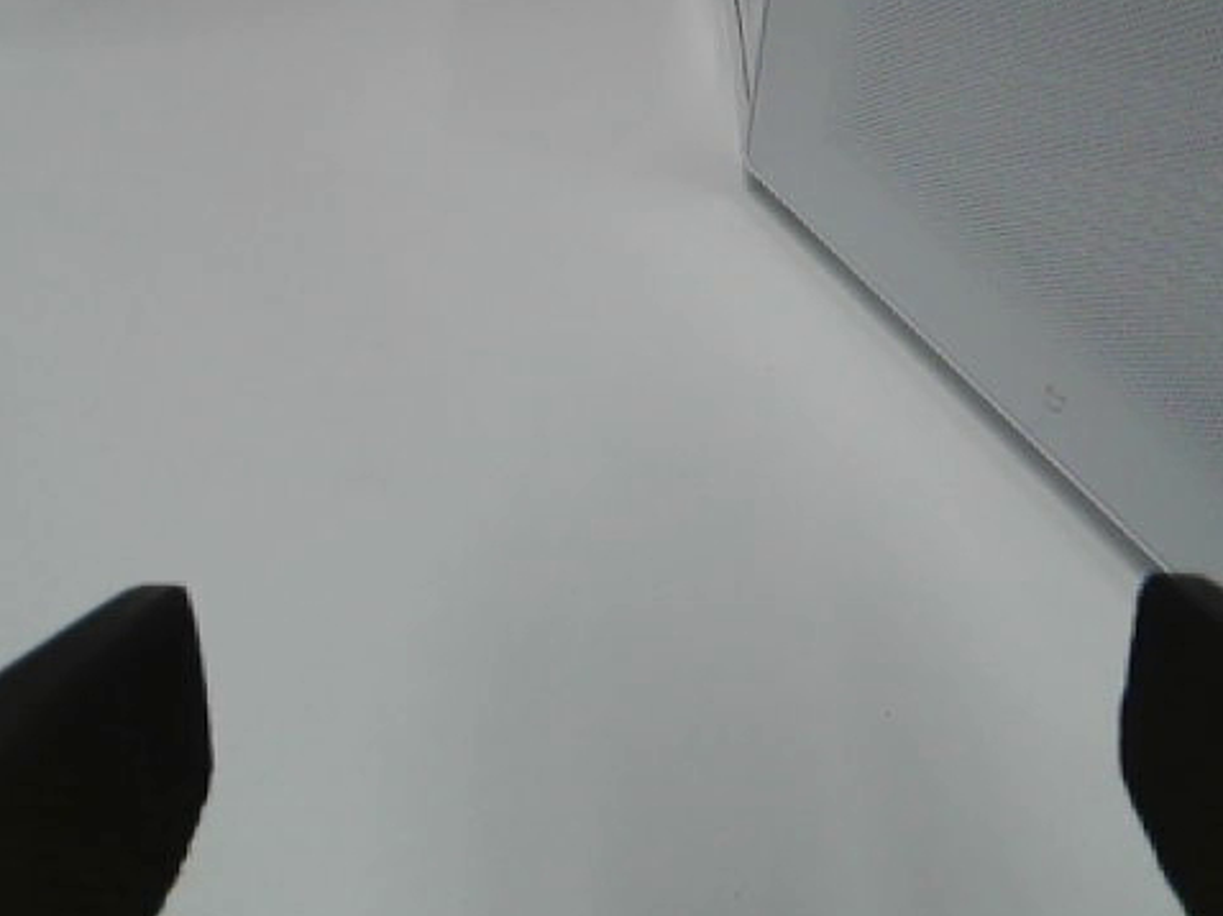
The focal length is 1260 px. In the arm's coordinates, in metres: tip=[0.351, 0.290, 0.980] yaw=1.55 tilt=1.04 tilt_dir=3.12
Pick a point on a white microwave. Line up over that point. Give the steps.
White microwave: pixel (1119, 62)
Going straight down, the gripper lands: below the picture
Gap right in the picture: about 0.130 m
Gap up in the picture: about 0.232 m
Picture right, in the arm's axes = (cos(yaw), sin(yaw)) = (cos(1.55), sin(1.55)) = (0.021, 1.000)
Picture up, in the arm's axes = (-sin(yaw), cos(yaw)) = (-1.000, 0.021)
Move = gap right * picture right + gap up * picture up = 0.130 * (0.021, 1.000) + 0.232 * (-1.000, 0.021) = (-0.229, 0.135) m
New position = tip + move = (0.351, 0.290) + (-0.229, 0.135) = (0.122, 0.425) m
Distance to move = sqrt((-0.229)^2 + 0.135^2) = 0.266 m
Lined up already (within 0.02 m)? 0.266 >= 0.02, so no
